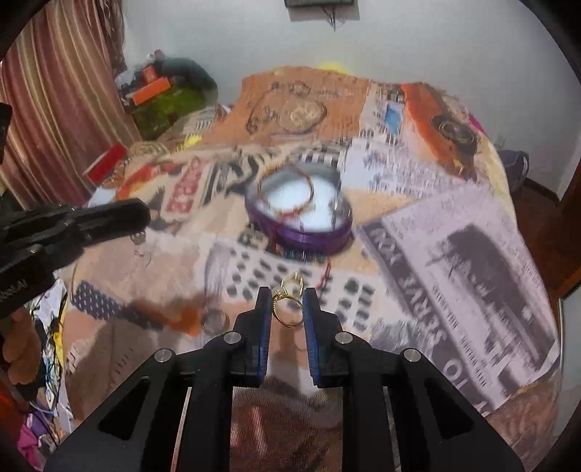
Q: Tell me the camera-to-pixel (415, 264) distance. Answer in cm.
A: approximately 17.0 centimetres
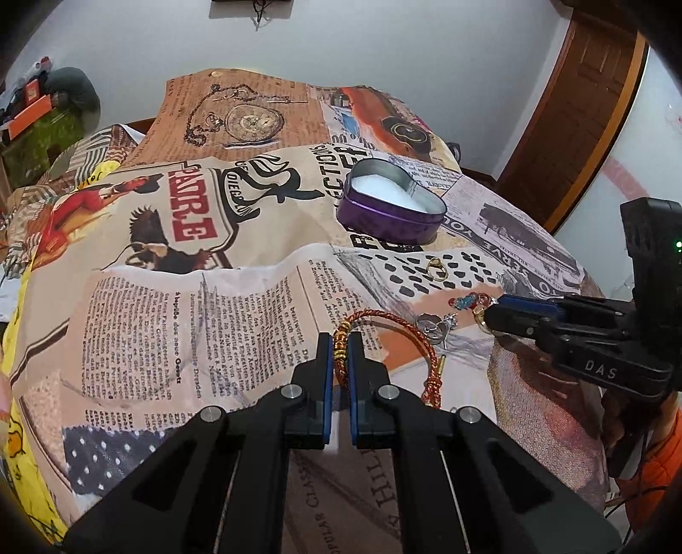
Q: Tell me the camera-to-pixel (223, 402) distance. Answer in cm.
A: approximately 11.4 centimetres
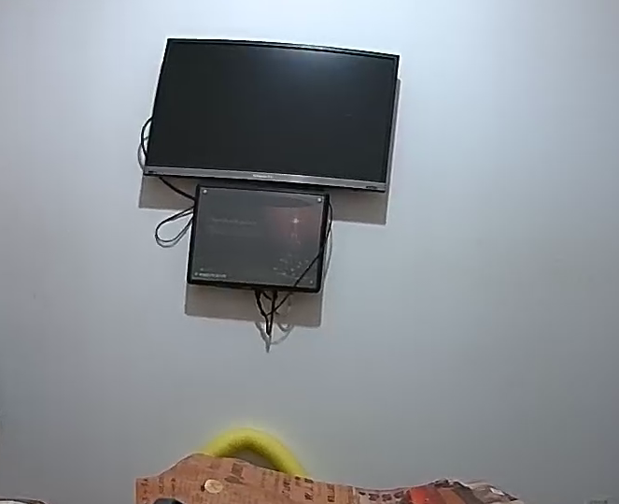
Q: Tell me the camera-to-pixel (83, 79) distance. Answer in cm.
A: approximately 176.9 centimetres
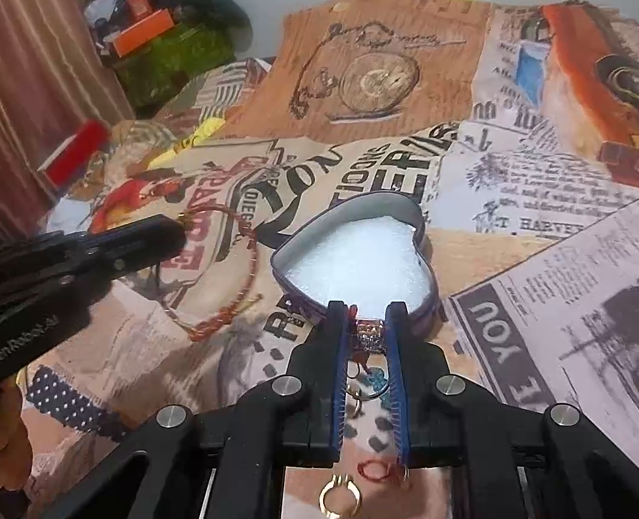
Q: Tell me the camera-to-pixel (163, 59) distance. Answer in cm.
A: approximately 132.0 centimetres
